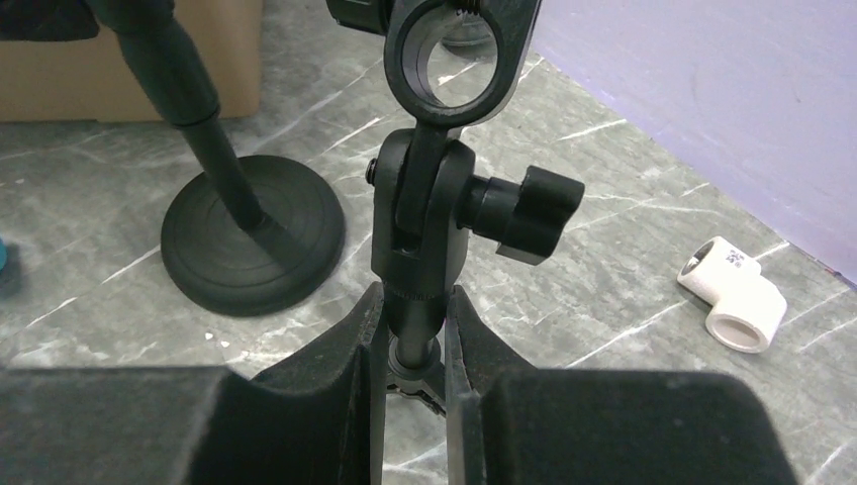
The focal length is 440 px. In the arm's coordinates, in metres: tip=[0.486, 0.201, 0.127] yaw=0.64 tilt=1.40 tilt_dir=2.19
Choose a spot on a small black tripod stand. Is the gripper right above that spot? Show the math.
Small black tripod stand: pixel (424, 217)
Spot straight below the gripper: (419, 295)
Offset right in the picture ≈ -0.002 m
Offset up in the picture ≈ -0.005 m, ignoring height (the point only appears above the landing spot because of the viewpoint)
Picture right, in the arm's axes = (cos(yaw), sin(yaw)) = (cos(0.64), sin(0.64)) = (0.802, 0.597)
Picture up, in the arm's axes = (-sin(yaw), cos(yaw)) = (-0.597, 0.802)
Move = offset right × picture right + offset up × picture up = -0.002 × (0.802, 0.597) + (-0.005) × (-0.597, 0.802) = (0.001, -0.005) m
New position = tip + move = (0.486, 0.201) + (0.001, -0.005) = (0.487, 0.196) m
Length of the move = √(0.001² + (-0.005)²) = 0.005 m
Lined up (within 0.02 m)? 0.005 < 0.02, so yes
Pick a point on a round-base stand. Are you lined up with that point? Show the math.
Round-base stand: pixel (252, 243)
Spot straight below the gripper: (419, 295)
Offset right in the picture ≈ -0.095 m
Offset up in the picture ≈ 0.071 m
Picture right, in the arm's axes = (cos(yaw), sin(yaw)) = (cos(0.64), sin(0.64)) = (0.802, 0.597)
Picture up, in the arm's axes = (-sin(yaw), cos(yaw)) = (-0.597, 0.802)
Move = offset right × picture right + offset up × picture up = -0.095 × (0.802, 0.597) + 0.071 × (-0.597, 0.802) = (-0.119, 0.000) m
New position = tip + move = (0.486, 0.201) + (-0.119, 0.000) = (0.367, 0.201) m
Length of the move = √((-0.119)² + 0.000²) = 0.119 m
Lined up (within 0.02 m)? 0.119 ≥ 0.02, so no
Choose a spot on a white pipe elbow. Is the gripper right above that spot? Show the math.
White pipe elbow: pixel (733, 298)
Spot straight below the gripper: (419, 295)
Offset right in the picture ≈ 0.193 m
Offset up in the picture ≈ 0.043 m
Picture right, in the arm's axes = (cos(yaw), sin(yaw)) = (cos(0.64), sin(0.64)) = (0.802, 0.597)
Picture up, in the arm's axes = (-sin(yaw), cos(yaw)) = (-0.597, 0.802)
Move = offset right × picture right + offset up × picture up = 0.193 × (0.802, 0.597) + 0.043 × (-0.597, 0.802) = (0.129, 0.150) m
New position = tip + move = (0.486, 0.201) + (0.129, 0.150) = (0.615, 0.351) m
Length of the move = √(0.129² + 0.150²) = 0.198 m
Lined up (within 0.02 m)? 0.198 ≥ 0.02, so no
